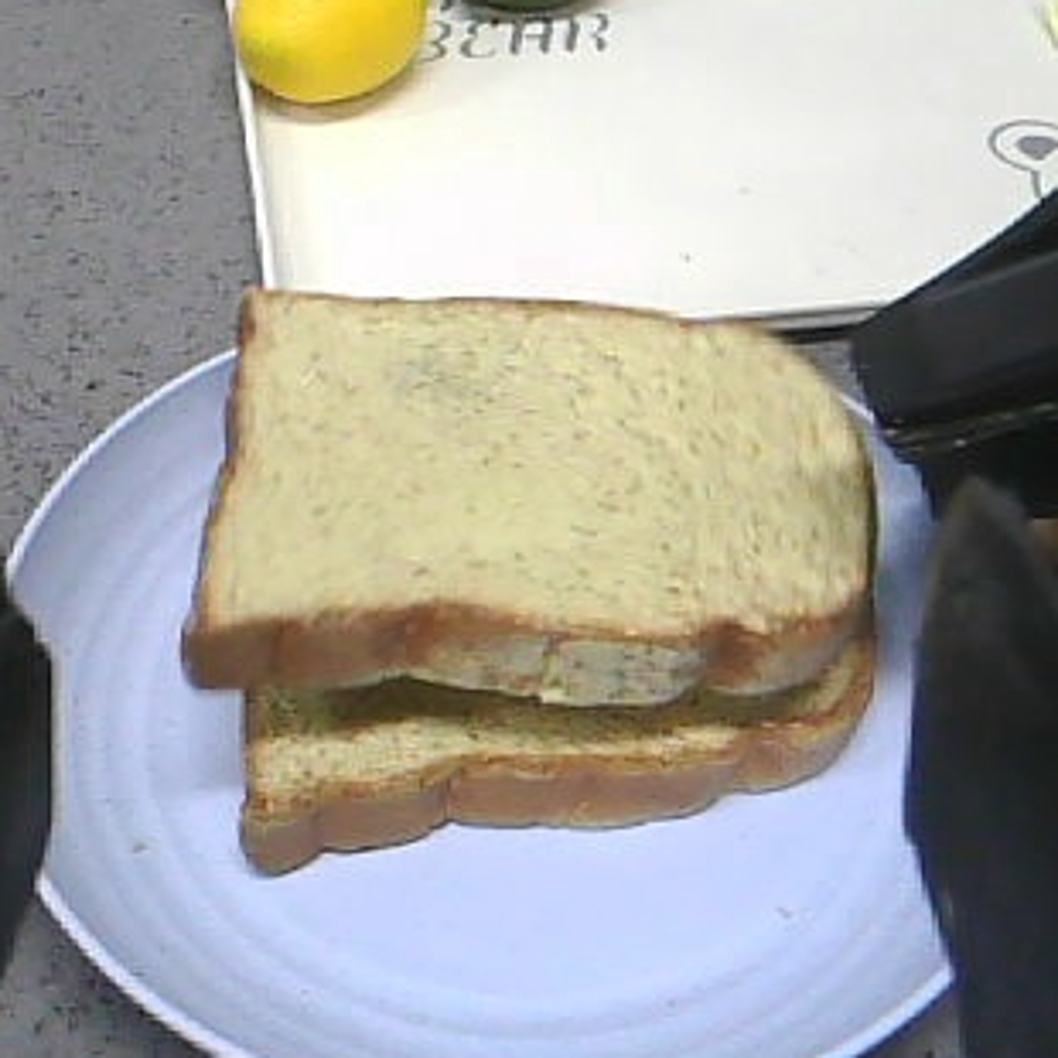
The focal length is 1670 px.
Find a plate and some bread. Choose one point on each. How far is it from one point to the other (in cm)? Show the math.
Plate: at (472, 984), depth ≈ 32.0 cm
Bread: at (588, 506), depth ≈ 34.5 cm
Offset in the image plane ≈ 9.1 cm
Depth offset = 34.5 - 32.0 = 2.5 cm
Total distance = √(offset in the image plane² + depth offset²) = √(9.1² + 2.5²) = 9.4 cm
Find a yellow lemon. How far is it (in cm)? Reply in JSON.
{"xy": [329, 11], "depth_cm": 54.9}
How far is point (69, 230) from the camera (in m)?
0.517
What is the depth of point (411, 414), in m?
0.362
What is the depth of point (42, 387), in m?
0.457
